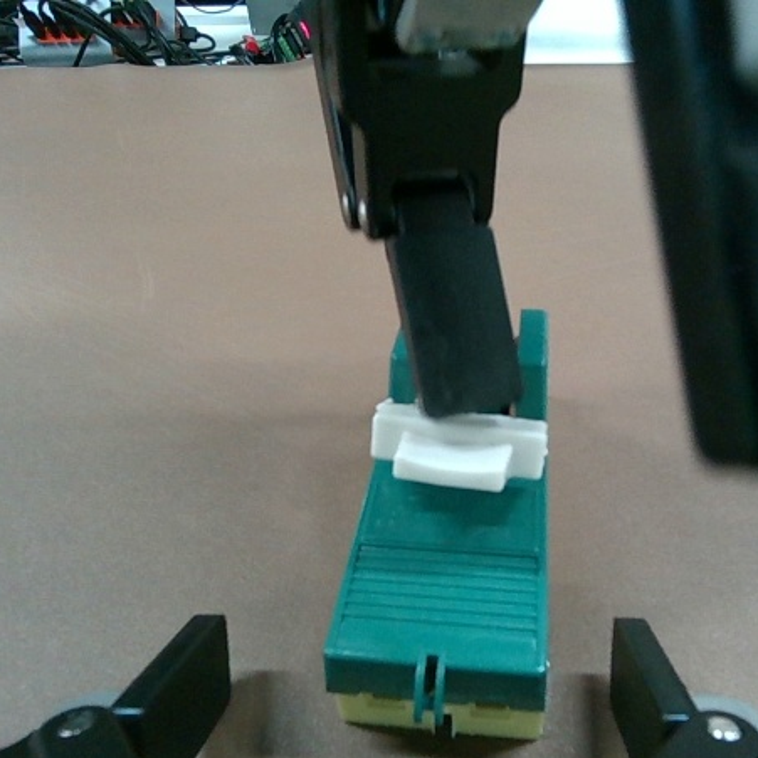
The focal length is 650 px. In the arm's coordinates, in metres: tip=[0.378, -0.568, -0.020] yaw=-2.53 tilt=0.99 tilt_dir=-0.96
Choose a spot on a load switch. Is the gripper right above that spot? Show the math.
Load switch: at (447, 572)
Spot straight below the gripper: (419, 656)
Offset right in the picture ≈ 0.008 m
Offset up in the picture ≈ -0.004 m
Picture right, in the arm's axes = (cos(yaw), sin(yaw)) = (cos(-2.53), sin(-2.53)) = (-0.819, -0.574)
Picture up, in the arm's axes = (-sin(yaw), cos(yaw)) = (0.574, -0.819)
Move = offset right × picture right + offset up × picture up = 0.008 × (-0.819, -0.574) + (-0.004) × (0.574, -0.819) = (-0.009, -0.001) m
Goal = tip + move = (0.378, -0.568) + (-0.009, -0.001) = (0.369, -0.569) m
Distance to move = √((-0.009)² + (-0.001)²) = 0.009 m
Lined up (within 0.02 m)? 0.009 < 0.02, so yes
